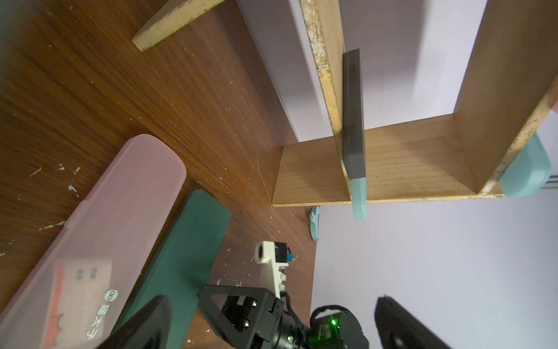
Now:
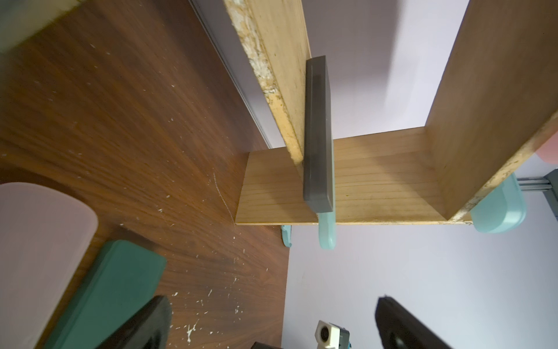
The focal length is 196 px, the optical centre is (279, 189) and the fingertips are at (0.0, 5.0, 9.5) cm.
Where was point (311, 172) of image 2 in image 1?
[349, 138]
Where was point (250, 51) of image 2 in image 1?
[312, 35]
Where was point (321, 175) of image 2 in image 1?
[357, 140]
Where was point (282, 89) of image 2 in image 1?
[330, 65]
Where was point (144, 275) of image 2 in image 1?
[213, 221]
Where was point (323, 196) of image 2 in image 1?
[359, 156]
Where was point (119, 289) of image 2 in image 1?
[198, 225]
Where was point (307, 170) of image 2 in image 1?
[345, 137]
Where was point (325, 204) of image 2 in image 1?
[360, 166]
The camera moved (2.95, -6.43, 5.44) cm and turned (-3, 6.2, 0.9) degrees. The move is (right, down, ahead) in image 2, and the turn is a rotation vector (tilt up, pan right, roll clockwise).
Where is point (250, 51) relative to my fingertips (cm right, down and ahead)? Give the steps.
Match in image 1: (312, 35)
Lens distortion: small
With the camera's turn undone = (312, 35) rotated by (3, -6.2, -0.9) degrees = (289, 19)
Shift in x = 289 - 250 = 39 px
Pixels from centre = 289 - 279 = 10 px
Depth = (focal length * move right - pixels from centre * move ahead) / shift = (196 * 2.95 - 10 * 5.44) / 39 = (578.2 - 54.4) / 39 = 523.8 / 39 = 13.4 cm
Right of the camera ~ -2.0 cm
Down from the camera ~ -8.9 cm
Offset = (right, down, depth) - fingertips = (-2.0, -8.9, 13.4) - (0.0, 5.0, 9.5) = (-2.0, -13.9, 3.9) cm
Would the fingertips close on that exact spot? no
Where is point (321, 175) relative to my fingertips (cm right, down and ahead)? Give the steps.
Match in image 1: (357, 140)
Lens distortion: small
With the camera's turn undone = (357, 140) rotated by (3, -6.2, -0.9) degrees = (333, 130)
Shift in y = 130 - 175 = -45 px
Pixels from centre = 130 - 189 = -59 px
Depth = (focal length * move down - pixels from centre * move ahead) / shift = (196 * (-6.43) - (-59) * 5.44) / (-45) = (-1260.28 - (-320.96)) / (-45) = -939.32 / (-45) = 20.9 cm
Right of the camera = (x - centre x) * depth / focal length = (321 - 279) * 20.9 / 196 = 4.5 cm
Down from the camera = (y - centre y) * depth / focal length = (175 - 189) * 20.9 / 196 = -1.5 cm
Offset = (right, down, depth) - fingertips = (4.5, -1.5, 20.9) - (0.0, 5.0, 9.5) = (4.5, -6.5, 11.4) cm
Would the fingertips close on that exact spot? no
